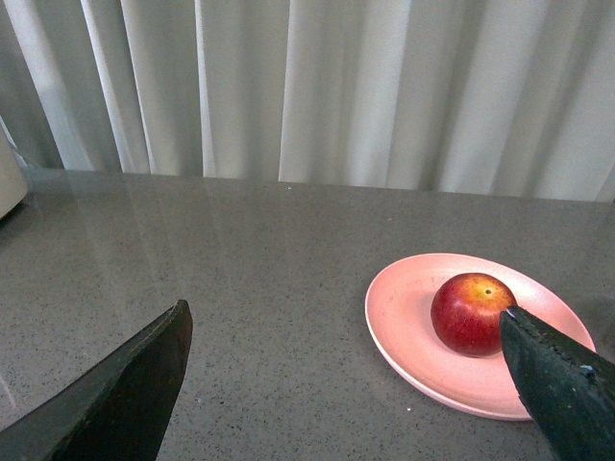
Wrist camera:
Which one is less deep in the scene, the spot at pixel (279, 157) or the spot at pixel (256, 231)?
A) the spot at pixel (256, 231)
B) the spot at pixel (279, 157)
A
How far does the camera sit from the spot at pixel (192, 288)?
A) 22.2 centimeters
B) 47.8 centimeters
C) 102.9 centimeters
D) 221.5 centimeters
B
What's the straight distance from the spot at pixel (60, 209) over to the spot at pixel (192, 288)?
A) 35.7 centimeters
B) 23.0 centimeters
A
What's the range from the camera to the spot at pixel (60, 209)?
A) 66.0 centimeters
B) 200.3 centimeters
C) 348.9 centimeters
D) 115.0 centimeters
A
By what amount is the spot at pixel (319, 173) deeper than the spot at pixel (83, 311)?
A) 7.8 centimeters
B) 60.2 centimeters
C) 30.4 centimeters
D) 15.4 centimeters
C
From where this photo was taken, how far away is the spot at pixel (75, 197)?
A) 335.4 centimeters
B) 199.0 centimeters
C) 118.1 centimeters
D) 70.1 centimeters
D
